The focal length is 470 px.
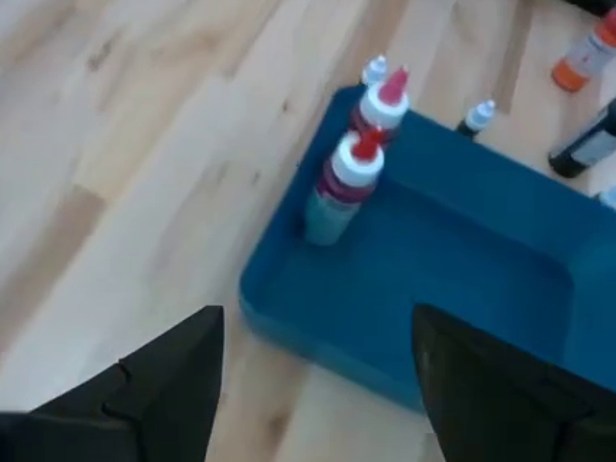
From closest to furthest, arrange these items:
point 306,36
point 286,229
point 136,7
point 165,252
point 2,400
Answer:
point 2,400 < point 165,252 < point 286,229 < point 136,7 < point 306,36

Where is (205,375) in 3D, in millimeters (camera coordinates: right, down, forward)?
(-20, 27, 87)

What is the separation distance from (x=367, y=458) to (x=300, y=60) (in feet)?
1.097

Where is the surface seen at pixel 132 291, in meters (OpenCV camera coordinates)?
(-0.117, 0.041, 0.305)

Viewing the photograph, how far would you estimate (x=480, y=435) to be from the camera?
3.03 inches

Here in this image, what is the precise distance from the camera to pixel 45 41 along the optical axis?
1.228 ft

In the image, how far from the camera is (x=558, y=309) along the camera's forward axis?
0.383m

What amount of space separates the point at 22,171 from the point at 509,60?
0.471 meters

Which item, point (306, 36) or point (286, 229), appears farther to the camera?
point (306, 36)

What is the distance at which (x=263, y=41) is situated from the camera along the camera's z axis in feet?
1.420

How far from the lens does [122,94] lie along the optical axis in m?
0.370

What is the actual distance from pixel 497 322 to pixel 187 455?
0.333 meters

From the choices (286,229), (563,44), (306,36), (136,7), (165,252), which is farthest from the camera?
(563,44)

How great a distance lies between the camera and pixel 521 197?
1.205 feet

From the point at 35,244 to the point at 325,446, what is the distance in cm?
23.2

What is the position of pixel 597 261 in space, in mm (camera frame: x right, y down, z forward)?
(227, 24, 380)

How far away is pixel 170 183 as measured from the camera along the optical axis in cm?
34.7

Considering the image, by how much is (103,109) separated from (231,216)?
5.25 inches

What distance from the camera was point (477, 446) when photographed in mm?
78

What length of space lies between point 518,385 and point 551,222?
34.9 cm

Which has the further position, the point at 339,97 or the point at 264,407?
the point at 339,97

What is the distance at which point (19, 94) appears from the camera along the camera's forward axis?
347 mm
